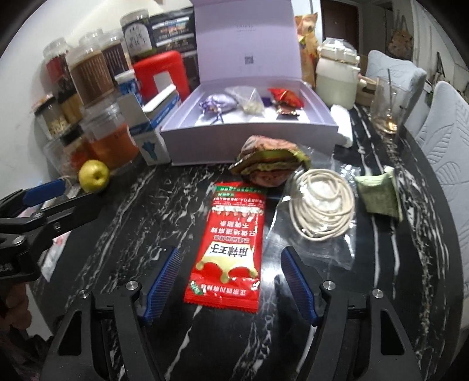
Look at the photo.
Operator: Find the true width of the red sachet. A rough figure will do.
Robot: Approximately 2 inches.
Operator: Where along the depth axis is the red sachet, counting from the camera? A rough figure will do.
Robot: About 6 inches.
